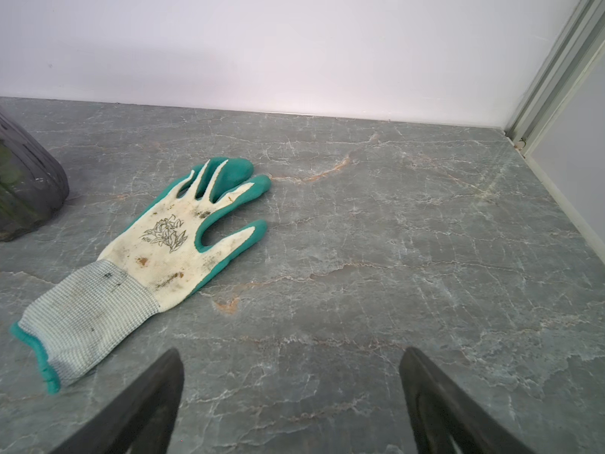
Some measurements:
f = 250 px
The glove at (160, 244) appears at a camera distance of 21 cm.
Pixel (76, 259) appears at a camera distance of 22 cm.
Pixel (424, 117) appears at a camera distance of 39 cm.
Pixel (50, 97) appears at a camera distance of 43 cm.
